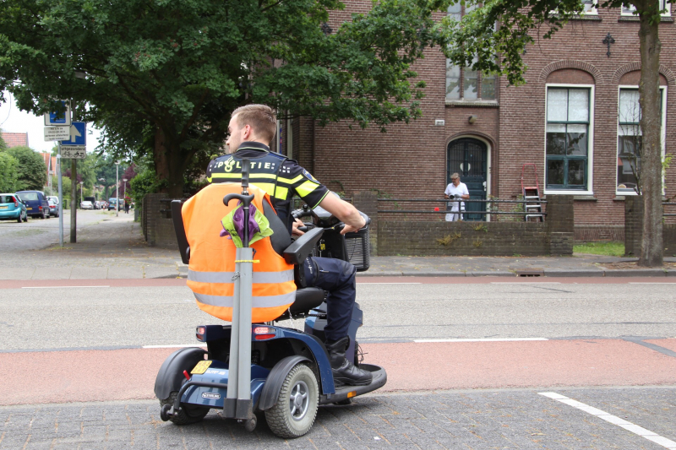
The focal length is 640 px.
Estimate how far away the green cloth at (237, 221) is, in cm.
310.7
